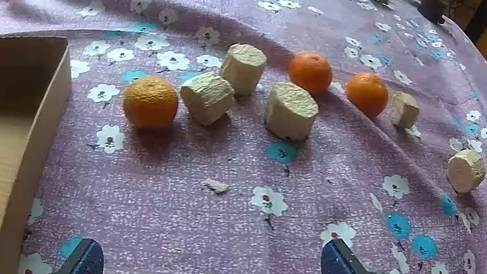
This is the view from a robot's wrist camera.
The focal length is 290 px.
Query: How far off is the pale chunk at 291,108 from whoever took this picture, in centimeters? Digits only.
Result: 17.1
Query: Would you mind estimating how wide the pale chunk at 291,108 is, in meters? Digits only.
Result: 0.031
